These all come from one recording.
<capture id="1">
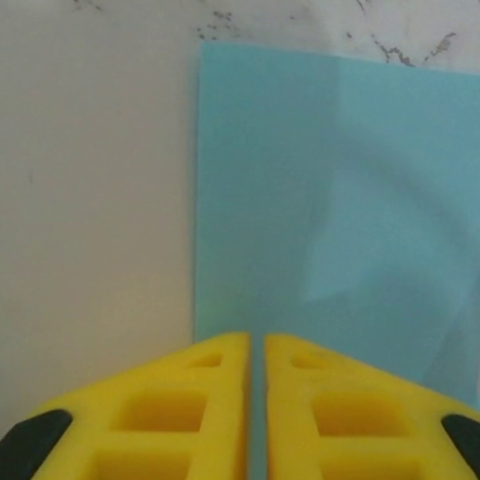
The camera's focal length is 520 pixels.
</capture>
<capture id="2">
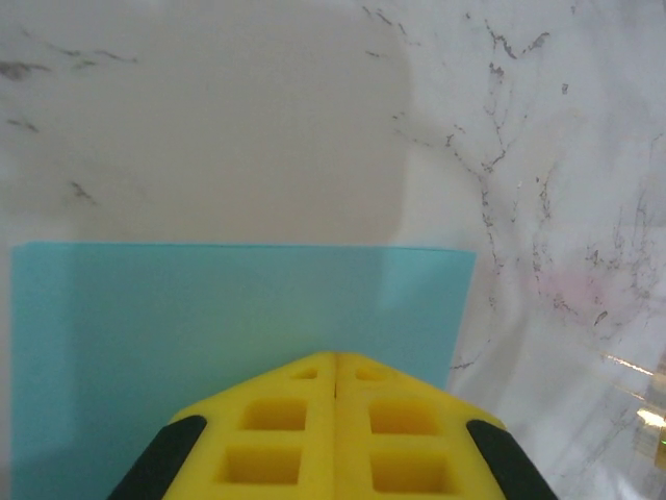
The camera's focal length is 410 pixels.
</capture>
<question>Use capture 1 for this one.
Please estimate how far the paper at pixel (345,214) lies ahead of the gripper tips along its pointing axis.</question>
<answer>0.9 inches or so.</answer>
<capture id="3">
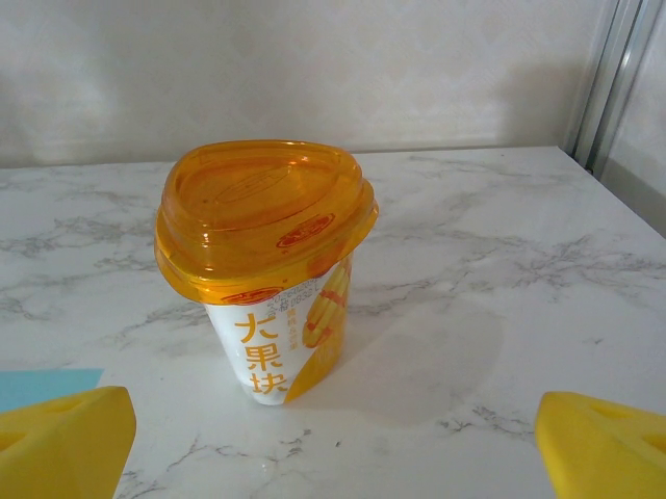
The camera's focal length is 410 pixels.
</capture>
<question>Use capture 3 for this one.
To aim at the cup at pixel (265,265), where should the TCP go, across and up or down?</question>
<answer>You'd go 1.0 inches left and 0.3 inches up.</answer>
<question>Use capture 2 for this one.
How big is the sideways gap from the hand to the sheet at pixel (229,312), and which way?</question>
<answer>Estimate: 0.8 inches left.</answer>
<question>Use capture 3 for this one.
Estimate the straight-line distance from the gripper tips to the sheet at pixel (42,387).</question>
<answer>Approximately 8.4 inches.</answer>
